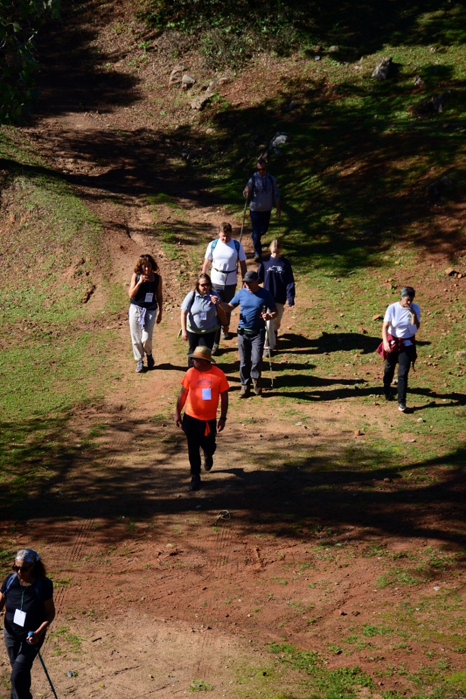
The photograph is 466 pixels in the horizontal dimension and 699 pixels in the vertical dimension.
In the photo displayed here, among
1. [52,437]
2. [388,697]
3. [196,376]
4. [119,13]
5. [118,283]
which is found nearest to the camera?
[388,697]

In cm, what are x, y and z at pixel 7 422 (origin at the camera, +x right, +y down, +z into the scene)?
(-366, 119, 1098)

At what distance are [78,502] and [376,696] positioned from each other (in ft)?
14.8

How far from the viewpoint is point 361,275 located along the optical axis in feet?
52.2

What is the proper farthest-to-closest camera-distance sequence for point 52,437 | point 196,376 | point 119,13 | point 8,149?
point 119,13 > point 8,149 > point 52,437 > point 196,376

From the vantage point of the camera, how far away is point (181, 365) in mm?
12719

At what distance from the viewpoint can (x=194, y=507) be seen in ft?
28.3

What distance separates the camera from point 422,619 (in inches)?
265

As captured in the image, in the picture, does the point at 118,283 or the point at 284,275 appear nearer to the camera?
the point at 284,275

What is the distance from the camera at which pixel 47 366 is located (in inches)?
516

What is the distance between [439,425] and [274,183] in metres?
7.35

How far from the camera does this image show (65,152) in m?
23.5

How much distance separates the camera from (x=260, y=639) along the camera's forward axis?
6.61 metres

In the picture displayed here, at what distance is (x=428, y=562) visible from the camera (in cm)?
752

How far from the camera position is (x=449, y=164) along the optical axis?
57.6ft

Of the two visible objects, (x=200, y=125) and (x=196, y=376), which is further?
(x=200, y=125)

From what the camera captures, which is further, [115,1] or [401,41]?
[115,1]

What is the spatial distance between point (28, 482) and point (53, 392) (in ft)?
9.64

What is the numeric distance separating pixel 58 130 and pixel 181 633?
72.8 feet

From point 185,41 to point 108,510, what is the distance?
25.3m

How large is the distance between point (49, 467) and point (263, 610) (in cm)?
405

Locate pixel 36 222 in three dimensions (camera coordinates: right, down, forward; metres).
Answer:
(-5.53, -3.56, 19.00)

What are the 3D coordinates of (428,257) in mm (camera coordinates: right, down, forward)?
(4585, -2149, 15797)
